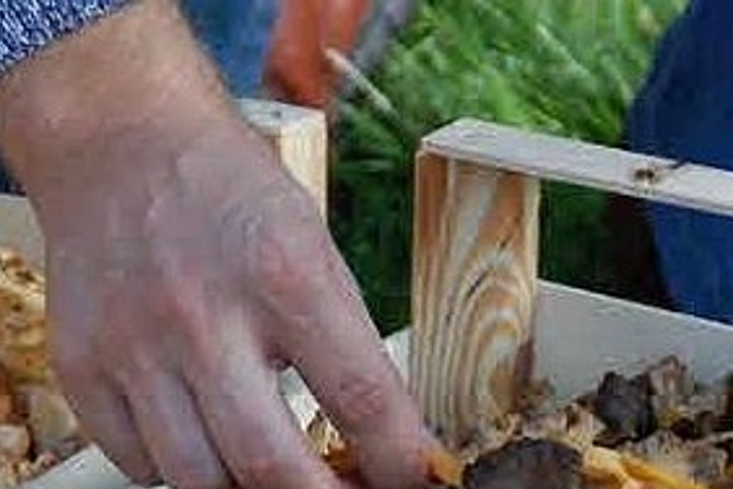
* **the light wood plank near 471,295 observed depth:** 1.9 m
